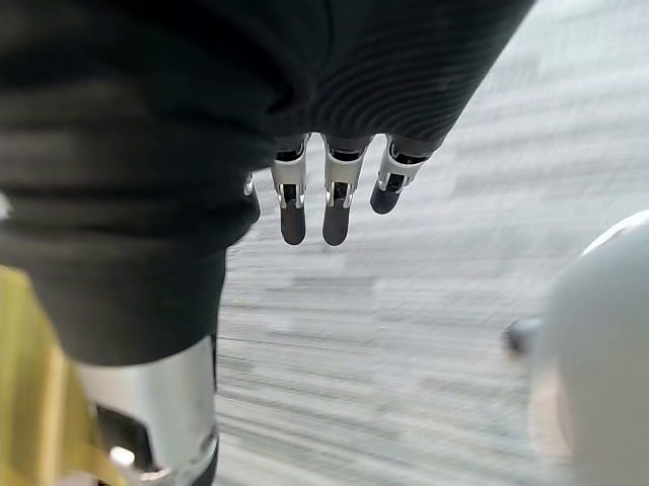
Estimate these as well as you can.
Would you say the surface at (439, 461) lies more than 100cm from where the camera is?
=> No
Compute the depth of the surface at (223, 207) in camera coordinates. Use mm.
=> 56mm or so.
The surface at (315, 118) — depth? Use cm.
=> Estimated at 6.9cm.
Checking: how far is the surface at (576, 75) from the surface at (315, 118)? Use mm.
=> Just about 652mm.
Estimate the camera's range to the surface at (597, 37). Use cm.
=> The depth is 48.3cm.
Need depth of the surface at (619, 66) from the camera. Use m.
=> I'd say 0.464m.
